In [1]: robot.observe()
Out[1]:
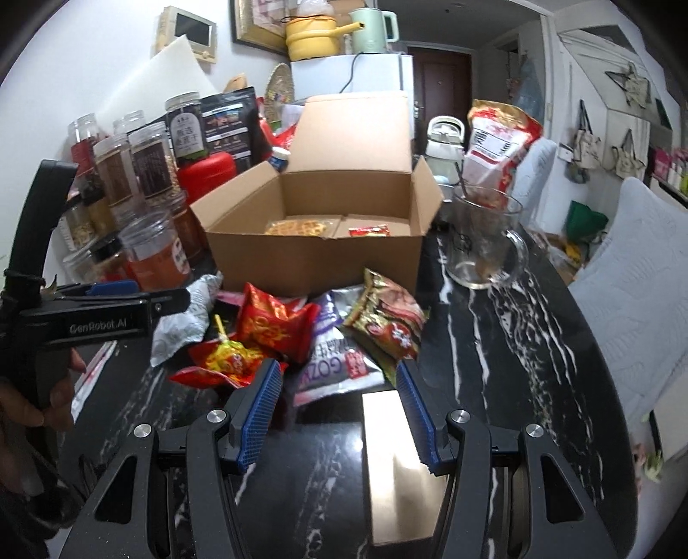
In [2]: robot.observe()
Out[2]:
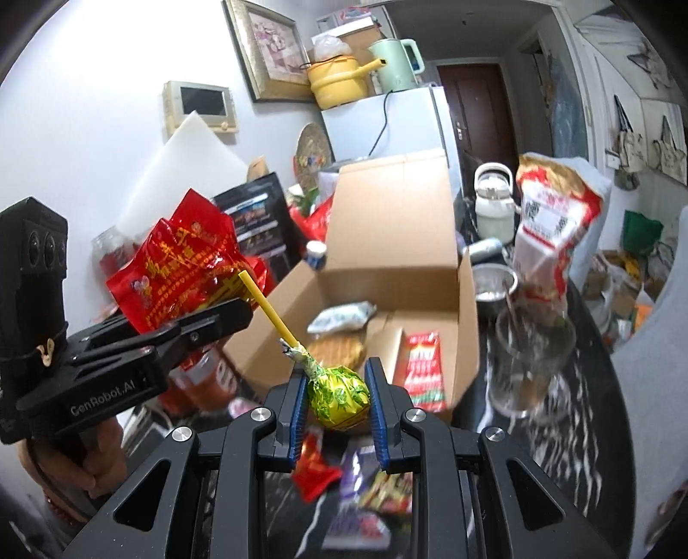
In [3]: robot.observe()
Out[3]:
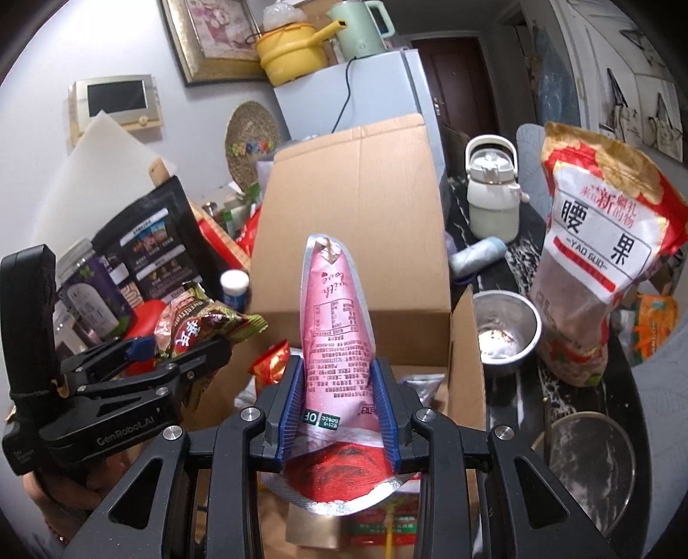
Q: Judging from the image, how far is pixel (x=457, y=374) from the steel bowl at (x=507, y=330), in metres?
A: Approx. 0.154 metres.
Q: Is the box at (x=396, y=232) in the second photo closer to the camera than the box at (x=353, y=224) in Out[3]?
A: No.
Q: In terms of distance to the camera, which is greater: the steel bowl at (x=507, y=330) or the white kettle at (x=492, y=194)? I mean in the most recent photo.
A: The white kettle.
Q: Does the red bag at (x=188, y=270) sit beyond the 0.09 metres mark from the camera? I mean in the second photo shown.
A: Yes.
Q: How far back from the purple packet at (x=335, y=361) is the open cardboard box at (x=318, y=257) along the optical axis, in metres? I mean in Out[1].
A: Approx. 0.063 metres.
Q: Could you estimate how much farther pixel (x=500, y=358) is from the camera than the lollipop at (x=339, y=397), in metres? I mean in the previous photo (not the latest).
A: Approx. 0.115 metres.
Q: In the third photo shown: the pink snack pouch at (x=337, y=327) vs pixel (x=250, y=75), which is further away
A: Pixel (x=250, y=75).
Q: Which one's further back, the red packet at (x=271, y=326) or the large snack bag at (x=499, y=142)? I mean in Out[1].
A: The large snack bag.
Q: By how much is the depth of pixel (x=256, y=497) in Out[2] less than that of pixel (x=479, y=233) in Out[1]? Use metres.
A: 0.197 metres.
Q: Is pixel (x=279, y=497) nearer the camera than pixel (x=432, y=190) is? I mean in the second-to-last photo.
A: Yes.
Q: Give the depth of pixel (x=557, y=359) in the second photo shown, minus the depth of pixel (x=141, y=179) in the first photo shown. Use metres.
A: -0.108 metres.
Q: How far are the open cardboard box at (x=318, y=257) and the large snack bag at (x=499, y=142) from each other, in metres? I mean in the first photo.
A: Approx. 0.359 metres.
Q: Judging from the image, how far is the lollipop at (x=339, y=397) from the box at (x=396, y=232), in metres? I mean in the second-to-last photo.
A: Approx. 0.365 metres.
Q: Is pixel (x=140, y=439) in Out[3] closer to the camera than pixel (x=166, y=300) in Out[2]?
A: Yes.
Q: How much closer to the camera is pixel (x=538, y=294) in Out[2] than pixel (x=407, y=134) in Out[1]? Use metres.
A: 0.116 metres.
